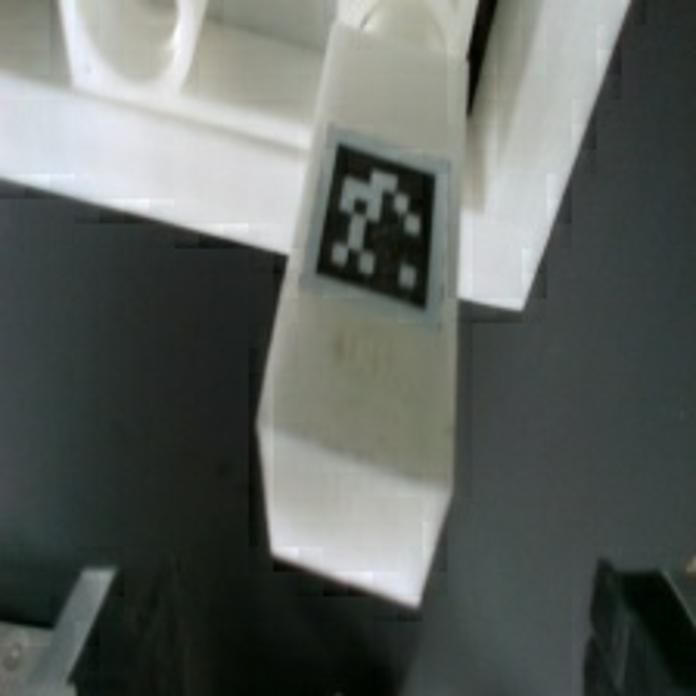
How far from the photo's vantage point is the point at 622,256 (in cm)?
18.8

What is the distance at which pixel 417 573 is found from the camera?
0.09m

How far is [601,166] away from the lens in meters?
0.17

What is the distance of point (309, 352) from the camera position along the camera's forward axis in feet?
0.28

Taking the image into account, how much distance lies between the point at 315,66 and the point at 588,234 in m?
0.11

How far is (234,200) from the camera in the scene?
14.5cm

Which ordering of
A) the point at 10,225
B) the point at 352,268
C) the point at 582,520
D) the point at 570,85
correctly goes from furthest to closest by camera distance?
the point at 582,520, the point at 10,225, the point at 570,85, the point at 352,268

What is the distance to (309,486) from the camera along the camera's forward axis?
0.276ft

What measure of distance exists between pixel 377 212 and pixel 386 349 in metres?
0.02

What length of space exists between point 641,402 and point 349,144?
180mm

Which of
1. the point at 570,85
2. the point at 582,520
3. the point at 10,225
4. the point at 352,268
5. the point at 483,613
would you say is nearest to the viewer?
the point at 352,268

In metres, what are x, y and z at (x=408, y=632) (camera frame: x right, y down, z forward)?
(0.035, 0.103, 0.311)

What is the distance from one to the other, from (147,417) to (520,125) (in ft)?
0.58

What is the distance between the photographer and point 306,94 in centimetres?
15.0

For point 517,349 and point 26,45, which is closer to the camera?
point 26,45

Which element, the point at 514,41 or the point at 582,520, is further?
the point at 582,520

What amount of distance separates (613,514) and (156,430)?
0.23 metres

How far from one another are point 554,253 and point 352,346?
12.8 centimetres

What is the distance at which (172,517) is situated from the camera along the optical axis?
0.858ft

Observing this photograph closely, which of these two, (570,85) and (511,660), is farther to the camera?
(511,660)

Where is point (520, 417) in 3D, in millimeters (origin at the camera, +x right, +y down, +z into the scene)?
(77, 20, 227)

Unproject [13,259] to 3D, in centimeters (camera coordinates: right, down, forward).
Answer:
(-13.1, -1.8, 19.0)

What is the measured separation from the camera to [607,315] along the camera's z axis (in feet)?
0.66
